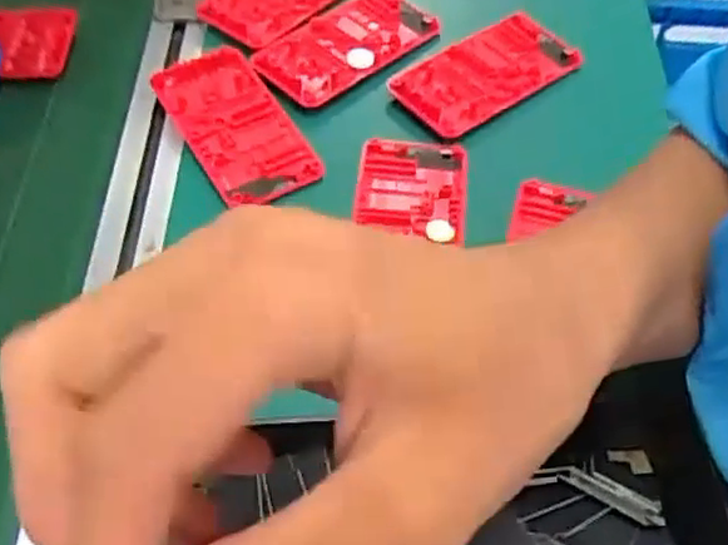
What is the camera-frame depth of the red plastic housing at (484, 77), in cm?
51.0
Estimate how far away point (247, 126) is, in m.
0.48
